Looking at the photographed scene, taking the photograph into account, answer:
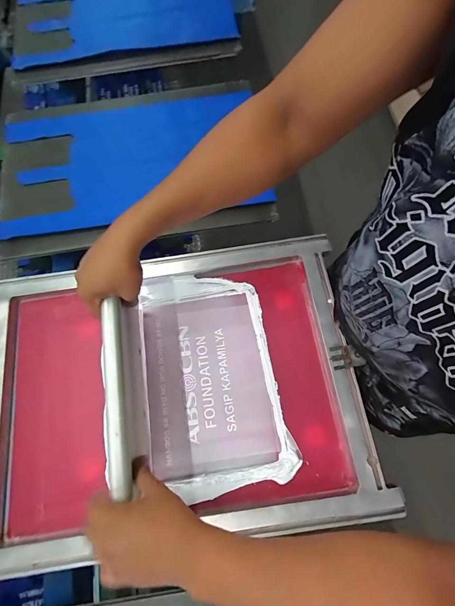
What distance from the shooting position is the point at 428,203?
0.233 meters

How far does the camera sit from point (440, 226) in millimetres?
234

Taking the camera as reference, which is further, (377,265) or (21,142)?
(21,142)

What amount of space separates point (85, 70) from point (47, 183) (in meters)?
0.351

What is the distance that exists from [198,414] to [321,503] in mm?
230

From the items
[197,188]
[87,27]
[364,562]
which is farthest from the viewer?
[87,27]

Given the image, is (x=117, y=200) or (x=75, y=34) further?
(x=75, y=34)

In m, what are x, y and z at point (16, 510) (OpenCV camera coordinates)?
(-0.331, 0.326, 0.453)

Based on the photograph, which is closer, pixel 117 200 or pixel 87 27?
pixel 117 200

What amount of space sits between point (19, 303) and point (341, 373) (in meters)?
0.599

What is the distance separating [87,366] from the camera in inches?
21.84

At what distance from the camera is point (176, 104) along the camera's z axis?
28.30 inches

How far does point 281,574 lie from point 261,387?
0.974 ft

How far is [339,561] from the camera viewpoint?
0.236m

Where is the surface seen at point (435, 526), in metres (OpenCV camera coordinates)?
(0.566, 0.610, 0.800)

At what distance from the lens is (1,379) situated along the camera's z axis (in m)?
0.509

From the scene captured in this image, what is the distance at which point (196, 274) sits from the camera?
0.586 metres

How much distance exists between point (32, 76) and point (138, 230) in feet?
2.414

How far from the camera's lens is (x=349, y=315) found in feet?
1.311

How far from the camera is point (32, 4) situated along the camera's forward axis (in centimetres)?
82.4

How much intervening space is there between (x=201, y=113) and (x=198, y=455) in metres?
0.739

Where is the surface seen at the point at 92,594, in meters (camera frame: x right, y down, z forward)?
(-0.212, 0.457, 0.451)

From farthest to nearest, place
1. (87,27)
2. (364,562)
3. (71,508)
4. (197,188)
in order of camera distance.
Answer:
1. (87,27)
2. (71,508)
3. (197,188)
4. (364,562)
